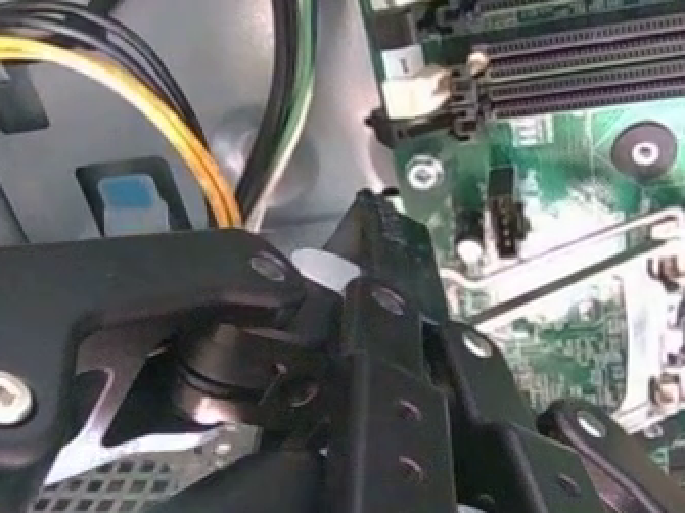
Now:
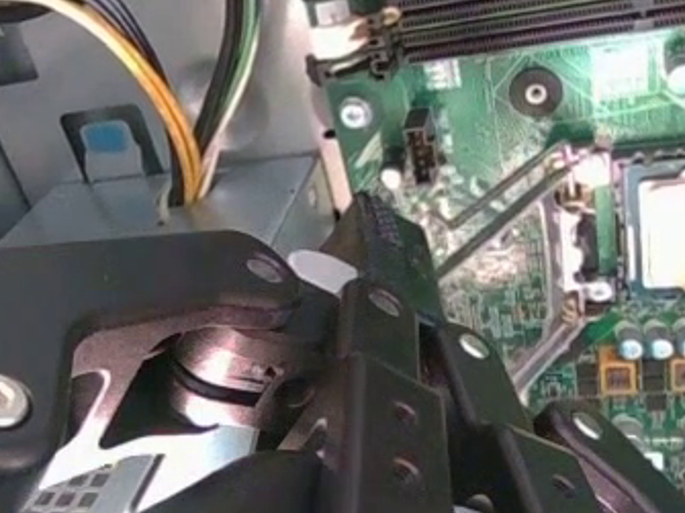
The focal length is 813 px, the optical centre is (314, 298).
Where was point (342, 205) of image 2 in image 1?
hidden
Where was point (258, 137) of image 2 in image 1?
[305, 194]
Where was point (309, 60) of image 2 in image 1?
[378, 115]
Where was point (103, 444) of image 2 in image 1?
on the gripper
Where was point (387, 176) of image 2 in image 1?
[465, 248]
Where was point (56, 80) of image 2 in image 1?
[70, 128]
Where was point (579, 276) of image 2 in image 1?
[681, 357]
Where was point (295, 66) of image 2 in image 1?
[351, 116]
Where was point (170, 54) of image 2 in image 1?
[204, 100]
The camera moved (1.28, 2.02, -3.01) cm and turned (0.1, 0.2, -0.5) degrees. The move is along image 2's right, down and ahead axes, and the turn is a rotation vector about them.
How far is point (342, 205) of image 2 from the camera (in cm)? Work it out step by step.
Match in image 1: hidden, so can't triangulate
Depth by eye: about 23.1 cm
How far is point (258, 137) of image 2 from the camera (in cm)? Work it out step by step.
Match in image 1: (305, 194)
Lens distortion: small
Without the rotation = (305, 194) rotated by (-0.1, -0.2, 0.5) degrees = (303, 195)
Disparity in y = 195 - 137 = 58 px
Pixels from centre = 195 - 298 = -103 px
Depth = (focal length * move down - pixels from centre * move ahead) / disparity = (813 * 2.02 - (-103) * (-3.01)) / 58 = (1642.26 - 310.03) / 58 = 1332.23 / 58 = 23.0 cm
